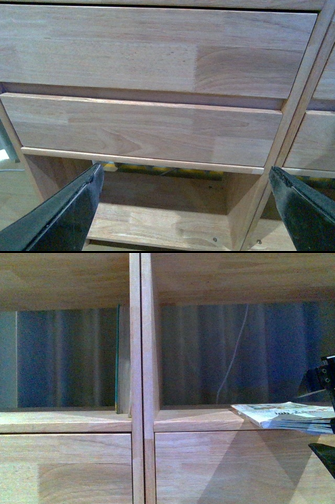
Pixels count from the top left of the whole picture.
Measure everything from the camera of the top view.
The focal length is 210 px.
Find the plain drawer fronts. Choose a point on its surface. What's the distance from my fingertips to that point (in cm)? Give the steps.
Where the fingertips would meet: at (185, 172), depth ≈ 10.2 cm
Plain drawer fronts: at (141, 126), depth ≈ 42.0 cm
Forward = object depth - fingertip depth = 42.0 - 10.2 = 31.8 cm
Right of the fingertips ≈ -6.0 cm
Down from the fingertips ≈ -2.6 cm
Distance = √(forward² + right² + down²) = √(31.8² + (-6.0)² + (-2.6)²) = 32.5 cm
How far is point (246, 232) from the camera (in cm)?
58.3
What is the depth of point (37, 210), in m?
0.069
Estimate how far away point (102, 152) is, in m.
0.469
